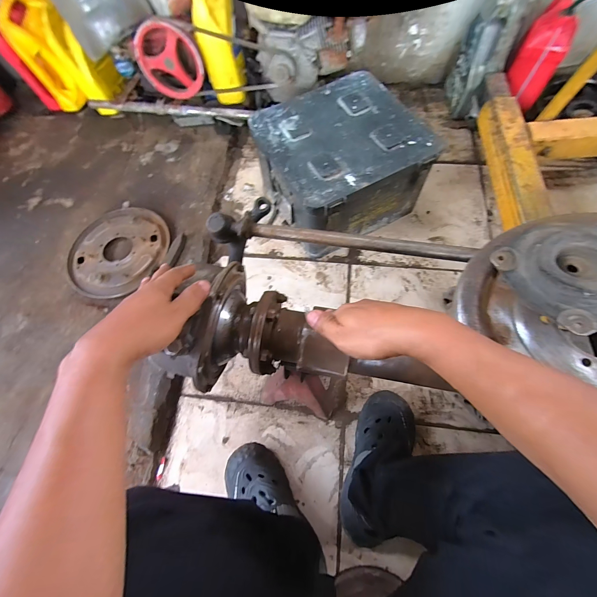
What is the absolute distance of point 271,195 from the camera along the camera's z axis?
0.871m

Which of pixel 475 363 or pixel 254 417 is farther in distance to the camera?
pixel 254 417

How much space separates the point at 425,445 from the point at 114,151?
4.173ft

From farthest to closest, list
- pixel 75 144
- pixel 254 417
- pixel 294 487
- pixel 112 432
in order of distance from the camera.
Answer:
pixel 75 144, pixel 254 417, pixel 294 487, pixel 112 432

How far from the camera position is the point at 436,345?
0.228 meters

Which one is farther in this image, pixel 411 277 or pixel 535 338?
pixel 411 277

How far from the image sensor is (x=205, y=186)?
0.882 m

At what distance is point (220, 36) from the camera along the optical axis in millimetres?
719

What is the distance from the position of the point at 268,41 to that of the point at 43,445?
97.8cm

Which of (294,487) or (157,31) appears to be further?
(157,31)

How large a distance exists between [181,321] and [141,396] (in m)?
0.485

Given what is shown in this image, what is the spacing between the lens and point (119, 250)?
821 millimetres

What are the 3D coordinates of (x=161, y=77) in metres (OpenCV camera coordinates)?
(-0.400, -0.643, 0.813)

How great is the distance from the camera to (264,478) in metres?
0.546

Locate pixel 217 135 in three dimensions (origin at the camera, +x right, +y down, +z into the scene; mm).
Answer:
(-279, -561, 959)

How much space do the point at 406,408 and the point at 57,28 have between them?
4.480 feet

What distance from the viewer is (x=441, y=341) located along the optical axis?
0.228 meters

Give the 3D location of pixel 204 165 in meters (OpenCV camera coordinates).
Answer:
(-0.311, -0.440, 0.920)

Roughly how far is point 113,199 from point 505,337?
1.054 meters

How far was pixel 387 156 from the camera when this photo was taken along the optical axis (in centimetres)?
65.0

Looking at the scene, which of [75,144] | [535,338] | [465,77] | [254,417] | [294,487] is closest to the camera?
[535,338]

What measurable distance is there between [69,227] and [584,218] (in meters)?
1.163

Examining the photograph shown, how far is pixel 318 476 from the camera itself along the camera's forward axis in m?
0.592
